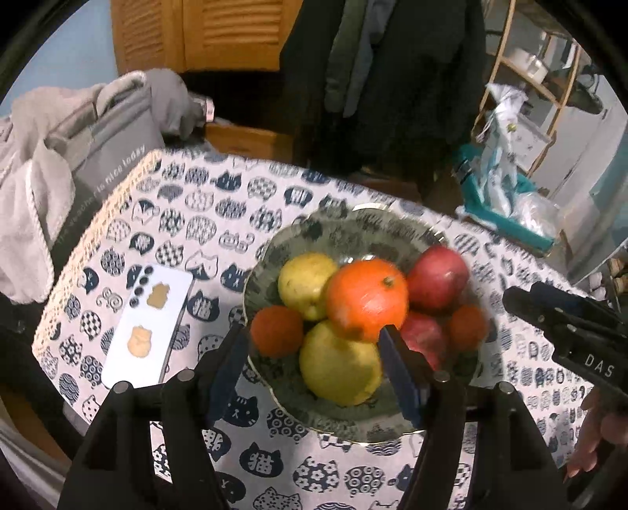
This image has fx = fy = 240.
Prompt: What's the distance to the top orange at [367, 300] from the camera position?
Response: Roughly 15.2 centimetres

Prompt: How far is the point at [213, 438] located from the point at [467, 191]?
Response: Roughly 62.7 centimetres

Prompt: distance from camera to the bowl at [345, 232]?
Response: Roughly 30.2 centimetres

